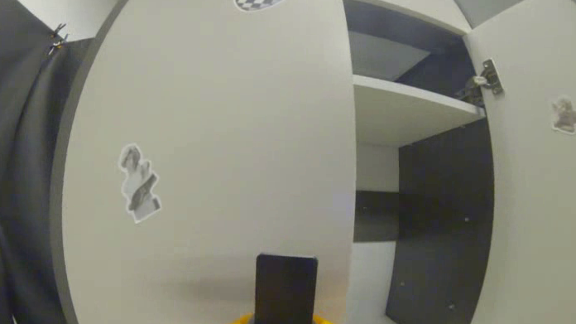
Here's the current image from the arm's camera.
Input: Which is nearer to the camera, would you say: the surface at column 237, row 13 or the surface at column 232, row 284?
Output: the surface at column 232, row 284
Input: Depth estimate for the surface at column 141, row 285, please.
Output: 14.4 cm
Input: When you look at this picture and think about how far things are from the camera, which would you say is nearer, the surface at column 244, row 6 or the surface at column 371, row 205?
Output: the surface at column 244, row 6
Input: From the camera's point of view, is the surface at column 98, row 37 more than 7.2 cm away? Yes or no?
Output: yes
